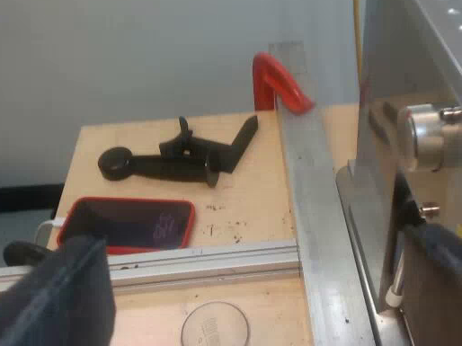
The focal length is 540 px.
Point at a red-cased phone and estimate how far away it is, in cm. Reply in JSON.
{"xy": [128, 223], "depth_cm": 61.7}
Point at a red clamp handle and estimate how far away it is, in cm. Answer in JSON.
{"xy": [279, 84], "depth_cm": 70.1}
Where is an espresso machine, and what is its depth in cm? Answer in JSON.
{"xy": [448, 40], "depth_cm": 28.0}
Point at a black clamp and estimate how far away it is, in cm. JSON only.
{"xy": [177, 160], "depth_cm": 67.4}
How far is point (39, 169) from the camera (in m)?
1.35
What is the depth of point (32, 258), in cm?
56.1
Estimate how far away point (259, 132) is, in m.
0.73
